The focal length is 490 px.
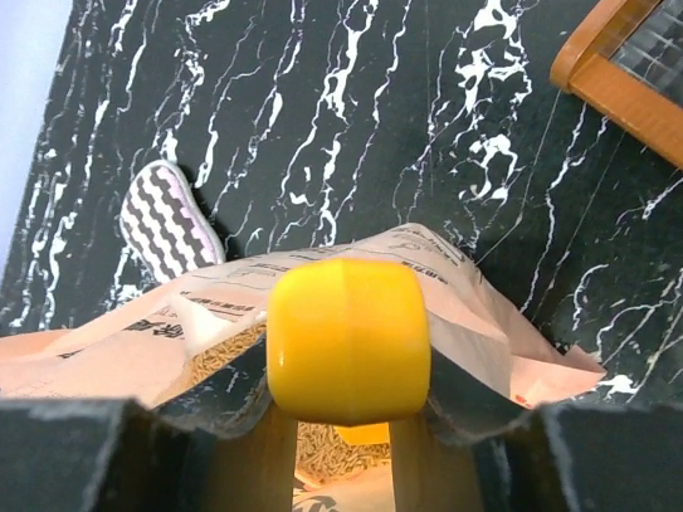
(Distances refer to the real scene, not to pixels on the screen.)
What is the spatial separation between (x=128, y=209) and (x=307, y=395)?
43.6cm

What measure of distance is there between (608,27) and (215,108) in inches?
12.25

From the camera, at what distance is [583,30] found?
0.782 ft

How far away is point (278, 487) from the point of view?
87mm

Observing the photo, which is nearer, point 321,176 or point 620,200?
point 620,200

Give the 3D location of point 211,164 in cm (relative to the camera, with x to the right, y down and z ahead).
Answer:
(-11.3, -8.0, 43.3)

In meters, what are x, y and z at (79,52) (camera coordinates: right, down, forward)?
(-0.293, -0.228, 0.553)

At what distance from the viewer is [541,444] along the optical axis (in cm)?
3.5

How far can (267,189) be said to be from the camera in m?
0.398

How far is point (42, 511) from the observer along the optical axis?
3.0 cm

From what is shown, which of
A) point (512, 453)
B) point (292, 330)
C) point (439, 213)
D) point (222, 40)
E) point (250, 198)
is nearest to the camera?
point (512, 453)

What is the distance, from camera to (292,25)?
1.281ft

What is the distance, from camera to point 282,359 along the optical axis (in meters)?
0.078

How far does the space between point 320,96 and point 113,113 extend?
263 millimetres

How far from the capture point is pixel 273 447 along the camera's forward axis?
0.082 metres

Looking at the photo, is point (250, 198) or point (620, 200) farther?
point (250, 198)

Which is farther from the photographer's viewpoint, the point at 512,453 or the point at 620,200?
the point at 620,200

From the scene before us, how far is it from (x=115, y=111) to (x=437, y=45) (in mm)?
353

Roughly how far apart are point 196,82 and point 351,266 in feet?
1.376

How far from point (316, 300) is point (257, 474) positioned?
2.7 centimetres

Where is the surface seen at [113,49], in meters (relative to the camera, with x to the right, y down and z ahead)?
(-0.239, -0.217, 0.518)

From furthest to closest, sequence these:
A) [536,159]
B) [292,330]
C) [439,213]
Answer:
[439,213]
[536,159]
[292,330]

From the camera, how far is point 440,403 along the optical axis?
79mm
